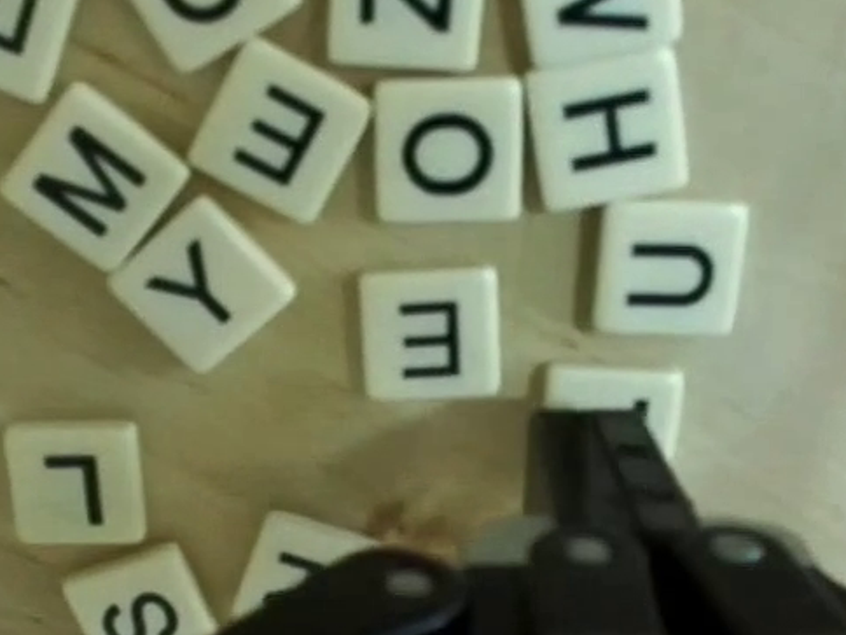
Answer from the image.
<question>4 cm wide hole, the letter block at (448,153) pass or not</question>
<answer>Yes</answer>
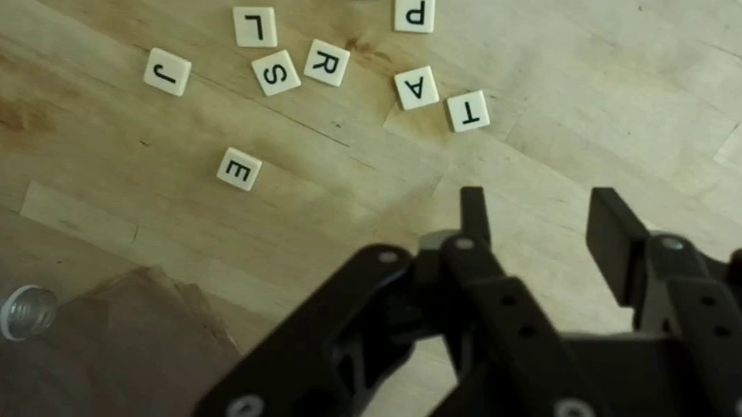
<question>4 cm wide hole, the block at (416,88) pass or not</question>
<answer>Yes</answer>
